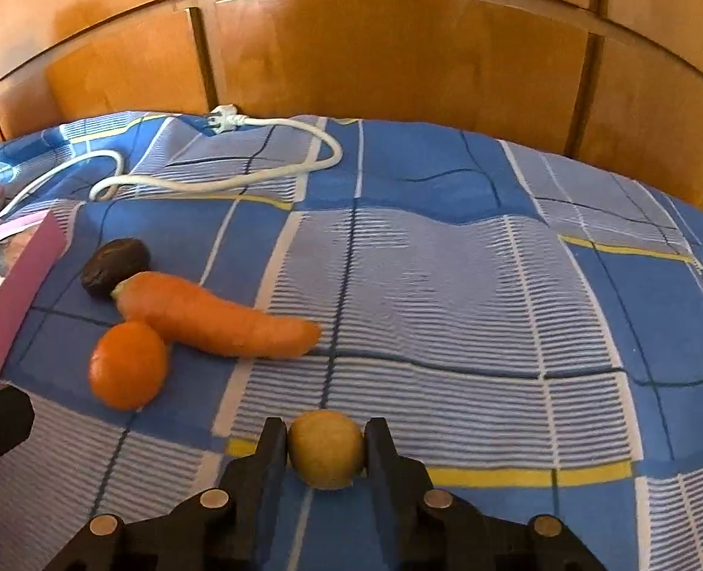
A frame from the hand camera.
For point (402,534) versus point (441,30), closer to the camera is point (402,534).
Point (173,404) is at a depth of 13 cm.
The distance between the camera and point (78,250) comes out to 20 cm.
